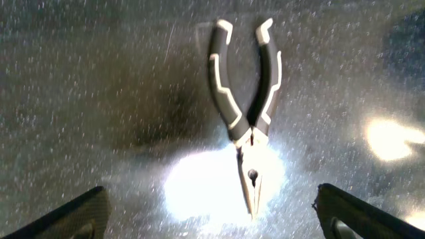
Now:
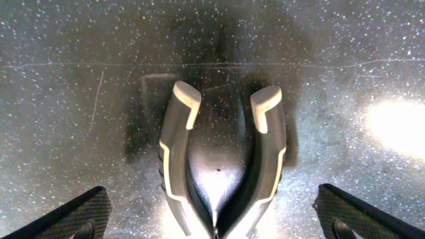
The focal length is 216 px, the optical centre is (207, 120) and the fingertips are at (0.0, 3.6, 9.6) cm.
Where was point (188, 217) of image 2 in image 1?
[232, 106]
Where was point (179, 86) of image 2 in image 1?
[220, 19]
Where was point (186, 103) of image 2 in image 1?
[225, 28]
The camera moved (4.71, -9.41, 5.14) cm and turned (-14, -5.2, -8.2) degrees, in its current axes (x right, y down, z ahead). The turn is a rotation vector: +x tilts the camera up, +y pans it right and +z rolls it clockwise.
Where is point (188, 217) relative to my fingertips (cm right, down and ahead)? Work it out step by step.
Same point in image 1: (232, 106)
Lens distortion: small
Without the rotation = (232, 106) rotated by (14, 5.2, 8.2) degrees = (260, 56)
Shift in y = 56 − 217 = -161 px
Pixels from centre = 56 − 120 = -64 px
Depth = (focal length × move down − pixels from centre × move ahead) / shift = (216 × (-9.41) − (-64) × 5.14) / (-161) = (-2032.56 − (-328.96)) / (-161) = -1703.6 / (-161) = 10.6 cm
Right of the camera = (x − centre x) × depth / focal length = (188 − 207) × 10.6 / 216 = -0.9 cm
Down from the camera = (y − centre y) × depth / focal length = (217 − 120) × 10.6 / 216 = 4.8 cm
Offset = (right, down, depth) − fingertips = (-0.9, 4.8, 10.6) − (0.0, 3.6, 9.6) = (-0.9, 1.2, 1.0) cm
Between the fingers? maybe
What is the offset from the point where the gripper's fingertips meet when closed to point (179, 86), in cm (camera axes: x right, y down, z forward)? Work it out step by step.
Same point in image 1: (220, 19)
Lens distortion: small
Without the rotation = (220, 19) rotated by (14, 5.2, 8.2) degrees = (265, -52)
Shift in y = -52 − 86 = -138 px
Pixels from centre = -52 − 120 = -172 px
Depth = (focal length × move down − pixels from centre × move ahead) / shift = (216 × (-9.41) − (-172) × 5.14) / (-138) = (-2032.56 − (-884.08)) / (-138) = -1148.48 / (-138) = 8.3 cm
Right of the camera = (x − centre x) × depth / focal length = (179 − 207) × 8.3 / 216 = -1.1 cm
Down from the camera = (y − centre y) × depth / focal length = (86 − 120) × 8.3 / 216 = -1.3 cm
Offset = (right, down, depth) − fingertips = (-1.1, -1.3, 8.3) − (0.0, 3.6, 9.6) = (-1.1, -4.9, -1.3) cm
Between the fingers? no
